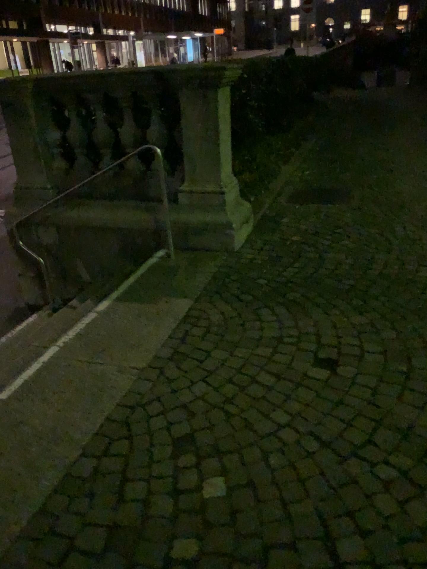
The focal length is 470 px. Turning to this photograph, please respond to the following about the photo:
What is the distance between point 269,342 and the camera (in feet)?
8.73

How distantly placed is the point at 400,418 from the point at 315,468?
1.56 feet

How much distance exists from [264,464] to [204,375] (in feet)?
2.13

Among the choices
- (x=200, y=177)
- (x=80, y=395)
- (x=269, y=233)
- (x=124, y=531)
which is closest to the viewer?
(x=124, y=531)

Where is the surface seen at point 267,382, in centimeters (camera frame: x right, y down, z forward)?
(27, 52, 233)

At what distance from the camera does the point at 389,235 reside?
3992 millimetres

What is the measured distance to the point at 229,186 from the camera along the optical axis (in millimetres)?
3920

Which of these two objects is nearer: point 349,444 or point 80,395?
point 349,444

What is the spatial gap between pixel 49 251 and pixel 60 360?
217cm

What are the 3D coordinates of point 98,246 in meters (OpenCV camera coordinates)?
(-1.06, -0.29, 4.37)

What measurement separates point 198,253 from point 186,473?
91.5 inches

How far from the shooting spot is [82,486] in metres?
1.80

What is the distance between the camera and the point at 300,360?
97.5 inches

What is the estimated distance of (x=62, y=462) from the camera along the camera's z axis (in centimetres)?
193

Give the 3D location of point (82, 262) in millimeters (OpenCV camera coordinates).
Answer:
(-1237, -152, 4465)

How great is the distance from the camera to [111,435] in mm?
2045

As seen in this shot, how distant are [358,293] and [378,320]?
0.37 m

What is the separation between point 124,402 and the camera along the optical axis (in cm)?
225

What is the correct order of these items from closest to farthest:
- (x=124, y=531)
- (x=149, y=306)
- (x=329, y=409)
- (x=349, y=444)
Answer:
1. (x=124, y=531)
2. (x=349, y=444)
3. (x=329, y=409)
4. (x=149, y=306)

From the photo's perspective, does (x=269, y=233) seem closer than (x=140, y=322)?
No

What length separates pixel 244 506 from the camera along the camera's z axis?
66.2 inches

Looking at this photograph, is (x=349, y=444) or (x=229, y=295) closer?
(x=349, y=444)

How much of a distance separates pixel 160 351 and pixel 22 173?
2726mm
